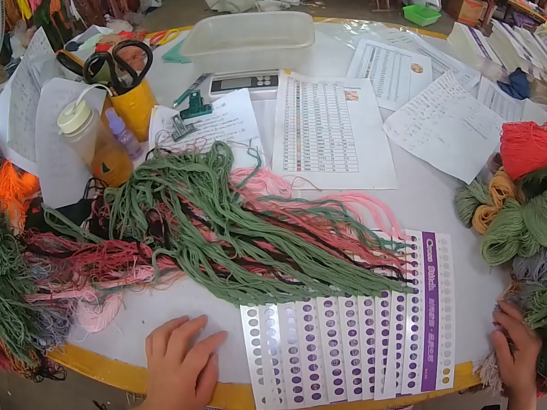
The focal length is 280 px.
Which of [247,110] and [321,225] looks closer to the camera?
[321,225]

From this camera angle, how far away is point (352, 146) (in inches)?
18.23

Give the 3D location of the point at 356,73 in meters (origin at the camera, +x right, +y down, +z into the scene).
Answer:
(0.192, -0.309, 0.571)

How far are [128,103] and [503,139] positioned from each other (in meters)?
0.623

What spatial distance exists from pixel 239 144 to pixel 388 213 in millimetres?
275

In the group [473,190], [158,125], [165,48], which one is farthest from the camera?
[165,48]

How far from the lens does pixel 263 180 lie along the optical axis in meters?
0.426

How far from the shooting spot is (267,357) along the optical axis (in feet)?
1.022

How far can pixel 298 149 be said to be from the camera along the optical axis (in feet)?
1.529

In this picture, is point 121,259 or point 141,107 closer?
point 121,259

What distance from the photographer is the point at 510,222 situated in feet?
0.888

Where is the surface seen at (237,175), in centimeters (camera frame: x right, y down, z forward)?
(-5.7, -4.7, 43.3)

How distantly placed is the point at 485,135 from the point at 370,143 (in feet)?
0.926

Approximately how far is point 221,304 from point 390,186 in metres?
0.316

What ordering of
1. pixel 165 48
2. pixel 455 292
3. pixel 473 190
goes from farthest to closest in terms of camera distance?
pixel 165 48 → pixel 473 190 → pixel 455 292

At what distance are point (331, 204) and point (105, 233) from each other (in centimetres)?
36.1

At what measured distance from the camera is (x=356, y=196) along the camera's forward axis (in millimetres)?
414

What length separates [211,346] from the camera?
30.4 centimetres

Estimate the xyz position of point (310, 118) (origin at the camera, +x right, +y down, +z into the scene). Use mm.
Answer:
(69, -163, 501)

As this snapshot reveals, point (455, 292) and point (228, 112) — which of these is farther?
point (228, 112)

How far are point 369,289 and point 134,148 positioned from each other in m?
0.471

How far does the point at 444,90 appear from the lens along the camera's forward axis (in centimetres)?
51.1

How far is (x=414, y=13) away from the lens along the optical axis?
80.45 inches
